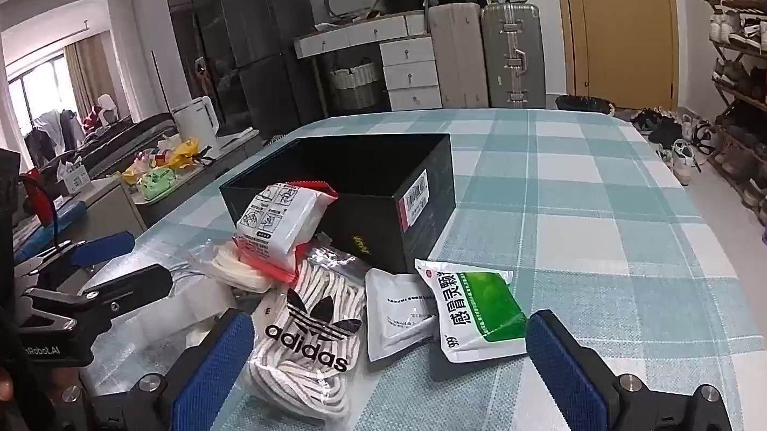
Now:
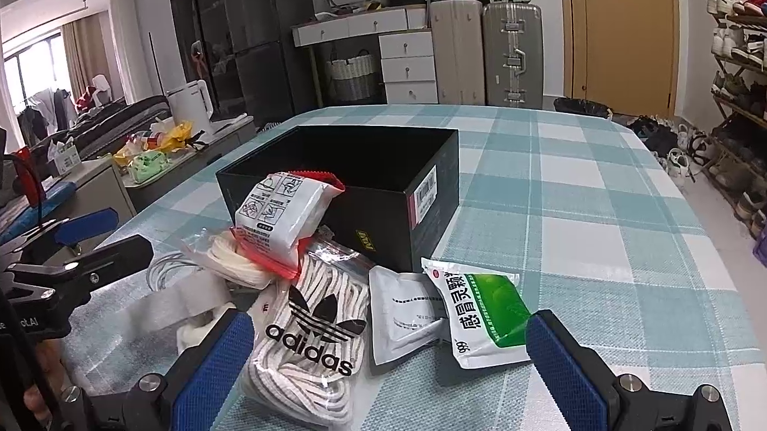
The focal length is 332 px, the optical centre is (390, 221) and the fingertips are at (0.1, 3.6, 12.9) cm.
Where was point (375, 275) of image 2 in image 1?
[370, 277]
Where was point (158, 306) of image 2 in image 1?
[166, 313]
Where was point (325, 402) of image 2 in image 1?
[321, 397]
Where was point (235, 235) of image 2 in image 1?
[237, 244]
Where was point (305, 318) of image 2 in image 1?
[303, 319]
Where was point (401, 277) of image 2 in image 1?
[396, 278]
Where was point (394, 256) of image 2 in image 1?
[388, 258]
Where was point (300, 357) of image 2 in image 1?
[299, 355]
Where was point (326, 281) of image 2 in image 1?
[323, 284]
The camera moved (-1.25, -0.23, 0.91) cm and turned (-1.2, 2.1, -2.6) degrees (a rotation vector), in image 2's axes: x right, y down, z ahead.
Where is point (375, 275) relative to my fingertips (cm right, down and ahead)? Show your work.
Match in image 1: (370, 277)
Lens distortion: small
Corrected for the turn = (370, 277) rotated by (1.2, -2.1, 2.6) degrees = (355, 269)
Shift in x = 355 - 375 = -20 px
Pixels from centre = 355 - 390 = -35 px
Depth = (focal length * move right - pixels from centre * move ahead) / shift = (332 * (-1.25) - (-35) * 0.91) / (-20) = (-415 - (-31.85)) / (-20) = -383.15 / (-20) = 19.2 cm
Right of the camera = (x - centre x) * depth / focal length = (375 - 390) * 19.2 / 332 = -0.9 cm
Down from the camera = (y - centre y) * depth / focal length = (275 - 221) * 19.2 / 332 = 3.1 cm
Offset = (right, down, depth) - fingertips = (-0.9, 3.1, 19.2) - (0.1, 3.6, 12.9) = (-1.0, -0.5, 6.3) cm
Would the fingertips close on that exact spot? no
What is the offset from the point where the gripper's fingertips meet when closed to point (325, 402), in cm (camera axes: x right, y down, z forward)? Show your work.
Match in image 1: (321, 397)
Lens distortion: noticeable, but triangulation still works here
Corrected for the turn = (321, 397) rotated by (1.2, -2.1, 2.6) degrees = (301, 386)
Shift in x = 301 - 325 = -24 px
Pixels from centre = 301 - 390 = -89 px
Depth = (focal length * move right - pixels from centre * move ahead) / shift = (332 * (-1.25) - (-89) * 0.91) / (-24) = (-415 - (-80.99)) / (-24) = -334.01 / (-24) = 13.9 cm
Right of the camera ≈ -3.1 cm
Down from the camera ≈ 8.7 cm
Offset = (right, down, depth) - fingertips = (-3.1, 8.7, 13.9) - (0.1, 3.6, 12.9) = (-3.2, 5.1, 1.0) cm
Would the fingertips close on that exact spot? no
